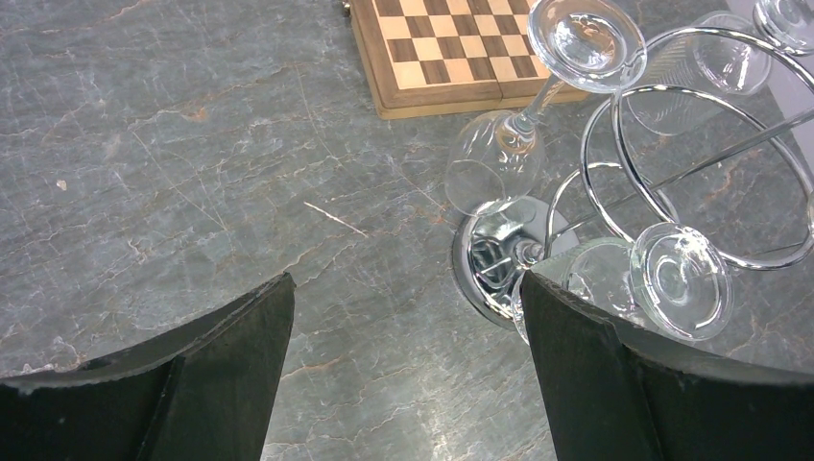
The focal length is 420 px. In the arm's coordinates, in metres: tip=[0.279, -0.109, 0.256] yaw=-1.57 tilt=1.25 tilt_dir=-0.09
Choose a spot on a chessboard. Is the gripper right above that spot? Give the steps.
Chessboard: pixel (450, 61)
Spot straight below the gripper: (340, 344)
Gap right in the image: about 0.103 m
Gap up in the image: about 0.309 m
Image right, in the arm's axes = (cos(yaw), sin(yaw)) = (cos(-1.57), sin(-1.57)) = (0.001, -1.000)
Image up, in the arm's axes = (-sin(yaw), cos(yaw)) = (1.000, 0.001)
Move = gap right * image right + gap up * image up = 0.103 * (0.001, -1.000) + 0.309 * (1.000, 0.001) = (0.309, -0.103) m
New position = tip + move = (0.279, -0.109) + (0.309, -0.103) = (0.588, -0.212) m
Length of the move = sqrt(0.309^2 + (-0.103)^2) = 0.326 m
Lined up (within 0.02 m)? 0.326 >= 0.02, so no
